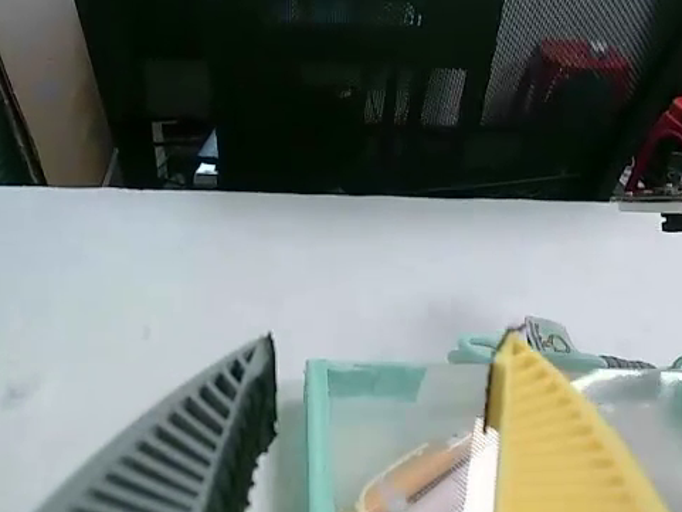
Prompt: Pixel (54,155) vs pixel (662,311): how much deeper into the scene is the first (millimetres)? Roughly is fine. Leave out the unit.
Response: 685

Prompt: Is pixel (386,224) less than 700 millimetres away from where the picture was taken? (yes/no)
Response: Yes.

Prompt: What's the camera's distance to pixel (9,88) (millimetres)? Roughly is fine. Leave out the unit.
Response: 953

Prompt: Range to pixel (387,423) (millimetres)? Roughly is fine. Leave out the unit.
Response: 327

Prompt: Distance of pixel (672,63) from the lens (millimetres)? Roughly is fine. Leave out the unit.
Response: 635

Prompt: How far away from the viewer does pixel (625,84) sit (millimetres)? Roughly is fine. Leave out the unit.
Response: 665

